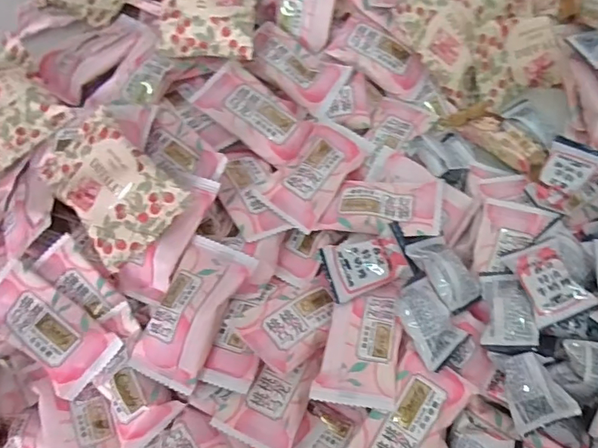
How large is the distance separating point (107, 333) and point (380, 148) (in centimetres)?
18.5

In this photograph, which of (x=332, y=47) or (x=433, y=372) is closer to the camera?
(x=433, y=372)

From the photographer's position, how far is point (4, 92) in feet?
1.067

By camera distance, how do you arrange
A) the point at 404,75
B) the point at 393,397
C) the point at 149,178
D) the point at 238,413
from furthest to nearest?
the point at 404,75
the point at 149,178
the point at 238,413
the point at 393,397

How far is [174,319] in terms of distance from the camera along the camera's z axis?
0.850ft

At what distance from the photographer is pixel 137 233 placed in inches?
10.90

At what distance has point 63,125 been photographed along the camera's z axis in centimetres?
32.0

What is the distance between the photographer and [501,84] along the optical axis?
1.050ft

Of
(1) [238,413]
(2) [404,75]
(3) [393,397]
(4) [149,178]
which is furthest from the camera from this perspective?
(2) [404,75]

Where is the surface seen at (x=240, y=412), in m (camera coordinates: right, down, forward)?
(-0.028, 0.094, 0.250)

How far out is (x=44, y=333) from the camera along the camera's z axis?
10.87 inches

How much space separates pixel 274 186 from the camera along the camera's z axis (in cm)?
29.3

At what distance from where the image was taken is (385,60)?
32.9 centimetres

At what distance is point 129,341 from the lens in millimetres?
274

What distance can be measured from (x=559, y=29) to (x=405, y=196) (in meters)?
0.157

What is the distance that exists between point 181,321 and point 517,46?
26.4 cm

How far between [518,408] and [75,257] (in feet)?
0.795

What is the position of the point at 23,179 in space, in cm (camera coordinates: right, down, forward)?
(-15.7, -2.5, 31.9)

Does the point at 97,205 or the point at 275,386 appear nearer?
the point at 275,386

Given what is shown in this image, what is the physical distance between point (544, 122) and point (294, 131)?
0.164m

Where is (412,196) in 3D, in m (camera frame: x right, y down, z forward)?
(0.067, -0.016, 0.284)

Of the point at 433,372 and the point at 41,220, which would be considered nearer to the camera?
the point at 433,372

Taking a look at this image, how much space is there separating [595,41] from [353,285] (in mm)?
214
